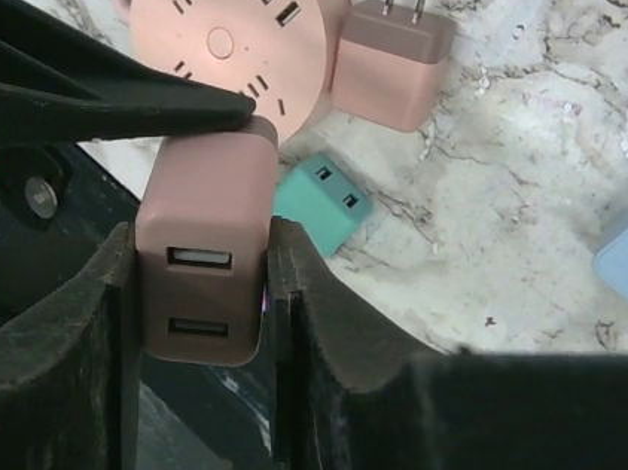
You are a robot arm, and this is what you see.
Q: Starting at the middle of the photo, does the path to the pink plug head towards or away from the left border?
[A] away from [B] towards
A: B
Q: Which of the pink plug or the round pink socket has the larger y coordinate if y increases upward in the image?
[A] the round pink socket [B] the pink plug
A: A
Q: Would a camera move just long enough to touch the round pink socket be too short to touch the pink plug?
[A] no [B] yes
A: A
